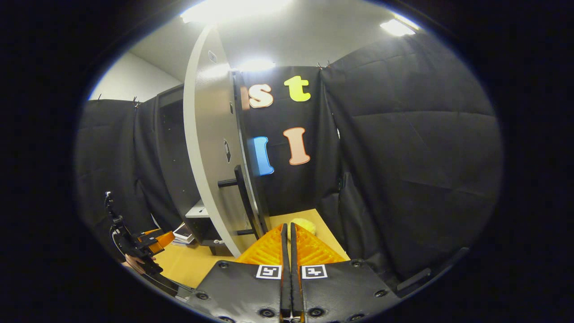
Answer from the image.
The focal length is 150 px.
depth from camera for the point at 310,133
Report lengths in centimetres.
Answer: Around 107.6 centimetres
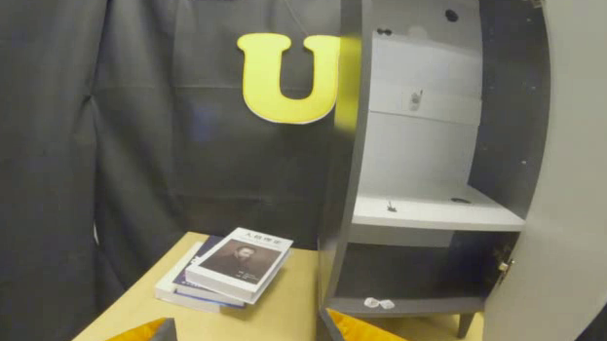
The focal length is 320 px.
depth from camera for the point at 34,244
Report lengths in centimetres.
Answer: Around 67.0 centimetres
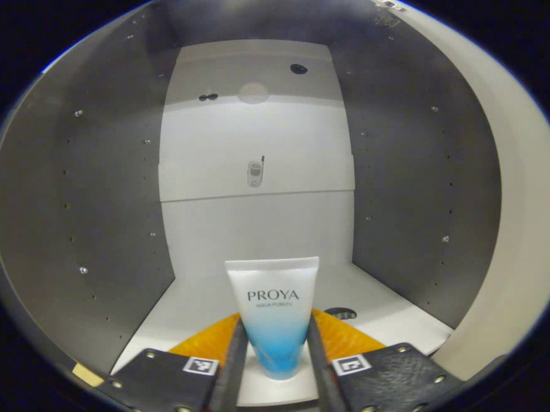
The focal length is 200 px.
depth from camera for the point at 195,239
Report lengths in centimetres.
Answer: Around 34.5 centimetres
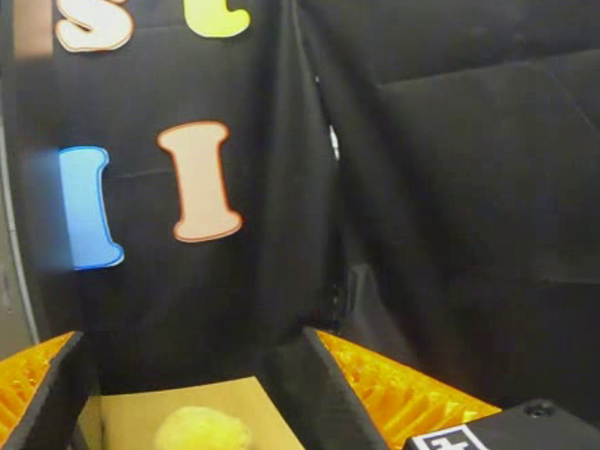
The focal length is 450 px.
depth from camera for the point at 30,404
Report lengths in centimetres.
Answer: Around 9.3 centimetres
